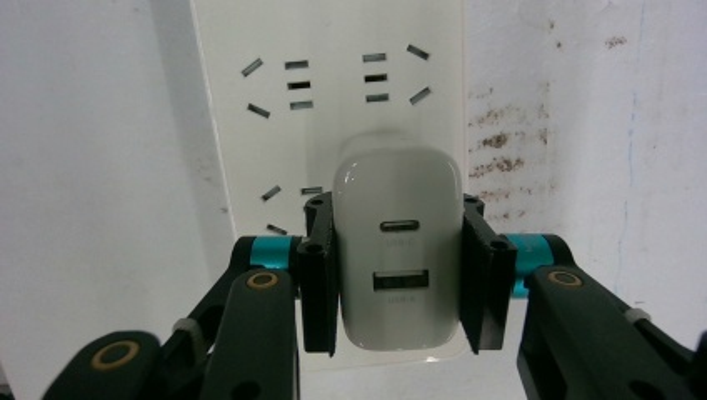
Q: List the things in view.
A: A white charger with two ports, a white panel of power sockets, and a black gripper with teal bands are in view.
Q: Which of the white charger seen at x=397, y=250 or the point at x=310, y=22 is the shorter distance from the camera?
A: The white charger seen at x=397, y=250.
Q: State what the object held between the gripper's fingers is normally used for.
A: It is normally used to charge electronic devices through a USB cable.
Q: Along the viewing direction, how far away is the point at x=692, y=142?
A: 6.2 in.
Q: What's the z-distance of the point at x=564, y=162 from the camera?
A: 6.2 in.
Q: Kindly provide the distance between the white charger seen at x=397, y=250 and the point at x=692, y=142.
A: 6.3 in.
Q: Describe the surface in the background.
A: A white, stained surface
